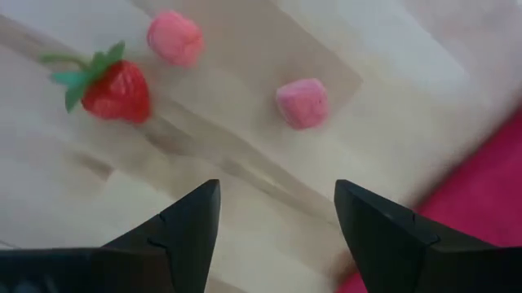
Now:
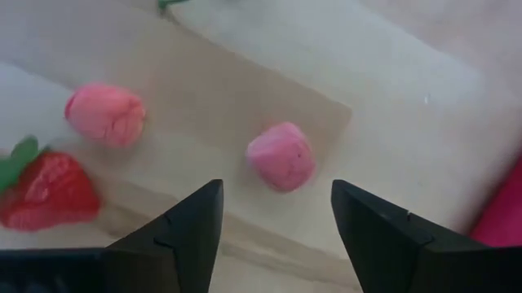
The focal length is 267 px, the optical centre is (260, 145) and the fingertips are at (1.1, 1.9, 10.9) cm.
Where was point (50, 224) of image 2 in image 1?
[116, 117]
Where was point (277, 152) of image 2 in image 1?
[304, 96]
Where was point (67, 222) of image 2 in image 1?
[126, 120]
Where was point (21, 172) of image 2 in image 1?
[106, 70]
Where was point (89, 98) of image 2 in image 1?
[171, 22]
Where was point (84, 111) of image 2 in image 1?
[166, 31]
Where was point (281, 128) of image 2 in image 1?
[308, 81]
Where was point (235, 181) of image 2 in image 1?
[258, 118]
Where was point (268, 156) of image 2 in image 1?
[295, 99]
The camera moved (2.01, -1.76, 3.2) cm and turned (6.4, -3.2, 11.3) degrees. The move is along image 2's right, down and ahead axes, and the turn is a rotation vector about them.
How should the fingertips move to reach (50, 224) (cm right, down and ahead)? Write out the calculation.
Same point in image 1: (116, 117)
Lens distortion: small
Without the rotation = (116, 117) rotated by (-6.4, 3.2, -11.3) degrees = (135, 174)
Disparity in x = 135 − 50 = 85 px
Pixels from centre = 135 − 260 = -125 px
Depth = (focal length × move right − pixels from centre × move ahead) / disparity = (267 × 2.01 − (-125) × 3.2) / 85 = (536.67 − (-400)) / 85 = 936.67 / 85 = 11.0 cm
Right of the camera ≈ -8.8 cm
Down from the camera ≈ 3.3 cm
Offset = (right, down, depth) − fingertips = (-8.8, 3.3, 11.0) − (1.1, 1.9, 10.9) = (-9.9, 1.4, 0.1) cm
If I closed now, would that point be between the fingertips? no
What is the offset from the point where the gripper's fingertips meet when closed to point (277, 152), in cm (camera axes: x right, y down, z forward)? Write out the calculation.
Same point in image 1: (304, 96)
Lens distortion: small
Without the rotation = (304, 96) rotated by (-6.4, 3.2, -11.3) degrees = (311, 117)
Disparity in y = 117 − 152 = -35 px
Pixels from centre = 117 − 145 = -28 px
Depth = (focal length × move down − pixels from centre × move ahead) / disparity = (267 × (-1.76) − (-28) × 3.2) / (-35) = (-469.92 − (-89.6)) / (-35) = -380.32 / (-35) = 10.9 cm
Right of the camera = (x − centre x) × depth / focal length = (277 − 260) × 10.9 / 267 = 0.7 cm
Down from the camera = (y − centre y) × depth / focal length = (152 − 145) × 10.9 / 267 = 0.3 cm
Offset = (right, down, depth) − fingertips = (0.7, 0.3, 10.9) − (1.1, 1.9, 10.9) = (-0.4, -1.6, 0.0) cm
If I closed now, would that point be between the fingertips? maybe
